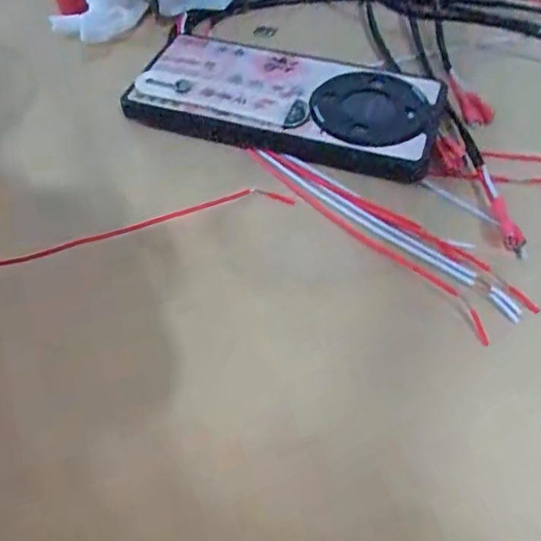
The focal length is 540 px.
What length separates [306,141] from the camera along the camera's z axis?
0.876 ft

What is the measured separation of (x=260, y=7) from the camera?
1.231 feet

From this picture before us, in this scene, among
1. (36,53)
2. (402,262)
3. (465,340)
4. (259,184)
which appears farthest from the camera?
(36,53)

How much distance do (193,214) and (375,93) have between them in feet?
0.394

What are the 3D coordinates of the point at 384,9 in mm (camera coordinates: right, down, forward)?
(78, -177, 366)

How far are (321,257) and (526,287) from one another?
0.286ft

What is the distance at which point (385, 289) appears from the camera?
8.90 inches

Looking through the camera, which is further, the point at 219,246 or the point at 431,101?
the point at 431,101

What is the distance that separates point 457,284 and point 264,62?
6.56 inches

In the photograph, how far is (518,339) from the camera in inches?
8.32

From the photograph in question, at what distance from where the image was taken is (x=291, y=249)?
241 mm

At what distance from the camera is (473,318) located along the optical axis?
0.214 meters

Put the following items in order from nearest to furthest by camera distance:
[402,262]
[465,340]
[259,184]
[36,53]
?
[465,340]
[402,262]
[259,184]
[36,53]

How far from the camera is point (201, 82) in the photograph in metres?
0.290

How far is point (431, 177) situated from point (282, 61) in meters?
0.110

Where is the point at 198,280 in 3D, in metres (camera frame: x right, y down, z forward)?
(-0.031, 0.004, 0.230)

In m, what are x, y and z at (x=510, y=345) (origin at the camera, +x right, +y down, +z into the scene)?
(0.094, 0.029, 0.210)

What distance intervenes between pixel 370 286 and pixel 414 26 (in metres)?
0.213

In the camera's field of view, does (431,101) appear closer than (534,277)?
No

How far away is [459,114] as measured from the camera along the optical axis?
287mm

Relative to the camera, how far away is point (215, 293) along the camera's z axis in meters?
0.228

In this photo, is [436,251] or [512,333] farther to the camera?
[436,251]

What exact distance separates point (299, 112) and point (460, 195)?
0.090m
